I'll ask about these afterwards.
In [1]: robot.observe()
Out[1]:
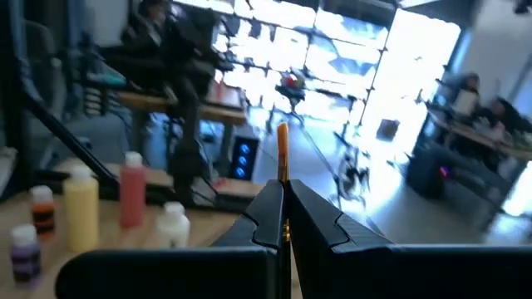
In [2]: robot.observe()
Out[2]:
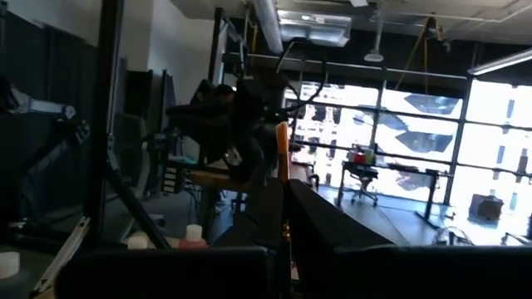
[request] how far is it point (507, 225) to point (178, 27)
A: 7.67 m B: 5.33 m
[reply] B: 5.33 m
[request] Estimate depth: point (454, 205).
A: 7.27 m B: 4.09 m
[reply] B: 4.09 m
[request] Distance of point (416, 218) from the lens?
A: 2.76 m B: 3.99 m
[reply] B: 3.99 m
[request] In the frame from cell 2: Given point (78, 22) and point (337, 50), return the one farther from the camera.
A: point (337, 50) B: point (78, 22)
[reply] A: point (337, 50)
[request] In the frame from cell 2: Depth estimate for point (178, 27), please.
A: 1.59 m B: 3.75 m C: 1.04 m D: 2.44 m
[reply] B: 3.75 m
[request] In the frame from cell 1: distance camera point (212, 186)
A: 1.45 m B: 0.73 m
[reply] B: 0.73 m
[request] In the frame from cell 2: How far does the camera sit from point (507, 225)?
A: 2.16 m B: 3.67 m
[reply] B: 3.67 m
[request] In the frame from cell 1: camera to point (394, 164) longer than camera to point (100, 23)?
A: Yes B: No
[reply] A: Yes
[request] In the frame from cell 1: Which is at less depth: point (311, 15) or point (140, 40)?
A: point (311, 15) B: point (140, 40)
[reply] B: point (140, 40)
